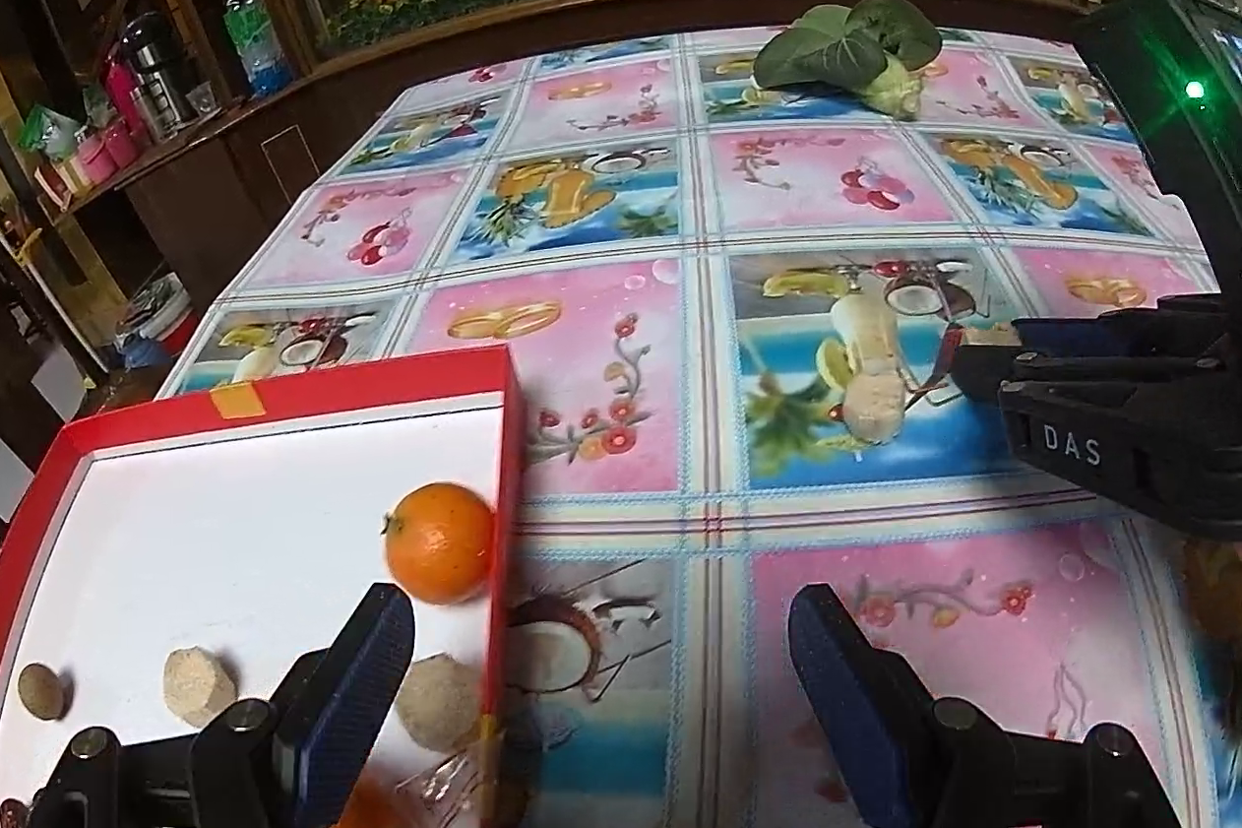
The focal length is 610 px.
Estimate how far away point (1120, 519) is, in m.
0.145
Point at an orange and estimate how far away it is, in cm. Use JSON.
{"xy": [441, 529], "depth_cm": 15.7}
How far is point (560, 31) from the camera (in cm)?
103.0
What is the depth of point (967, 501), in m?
0.165
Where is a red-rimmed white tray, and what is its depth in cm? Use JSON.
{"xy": [217, 520], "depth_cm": 20.6}
